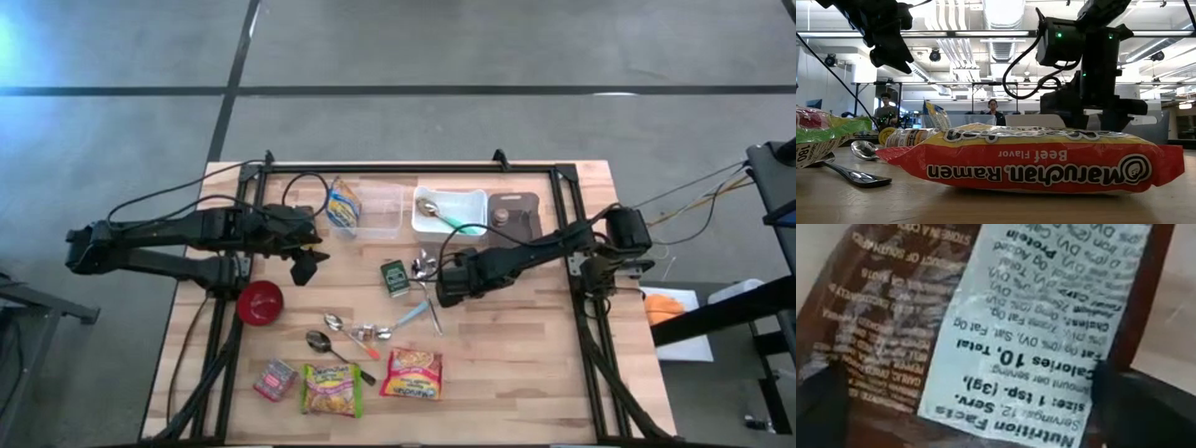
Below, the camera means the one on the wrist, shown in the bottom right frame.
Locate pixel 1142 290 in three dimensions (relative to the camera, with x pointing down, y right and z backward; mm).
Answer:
(-10, 31, -103)

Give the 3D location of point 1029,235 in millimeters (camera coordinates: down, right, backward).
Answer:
(-20, 7, -95)

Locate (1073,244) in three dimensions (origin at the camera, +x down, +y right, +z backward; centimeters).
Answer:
(-1.9, 1.6, -9.8)

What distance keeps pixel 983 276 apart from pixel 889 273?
0.064 ft

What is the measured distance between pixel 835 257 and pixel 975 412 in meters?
0.046

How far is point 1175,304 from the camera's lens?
110mm

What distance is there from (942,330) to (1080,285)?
0.031 m

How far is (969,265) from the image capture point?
0.314ft

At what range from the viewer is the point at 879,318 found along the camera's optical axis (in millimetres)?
97

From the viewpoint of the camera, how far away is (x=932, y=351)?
0.100 metres

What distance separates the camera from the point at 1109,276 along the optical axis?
101mm

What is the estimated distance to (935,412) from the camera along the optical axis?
10.4cm

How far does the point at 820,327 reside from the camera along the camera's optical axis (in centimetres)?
9.7

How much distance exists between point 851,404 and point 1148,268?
0.070 m

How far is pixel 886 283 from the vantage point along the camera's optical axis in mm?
95

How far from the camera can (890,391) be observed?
4.00 inches

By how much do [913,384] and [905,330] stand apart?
0.49 inches
